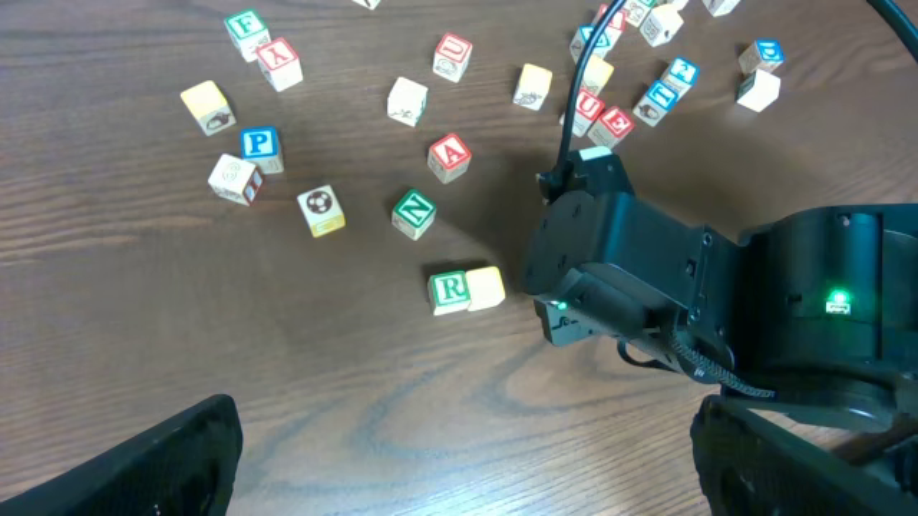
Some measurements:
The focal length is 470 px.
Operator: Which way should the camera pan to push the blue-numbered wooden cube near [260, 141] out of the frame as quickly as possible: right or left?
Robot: right
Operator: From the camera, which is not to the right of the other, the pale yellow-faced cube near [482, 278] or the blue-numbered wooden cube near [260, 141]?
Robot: the blue-numbered wooden cube
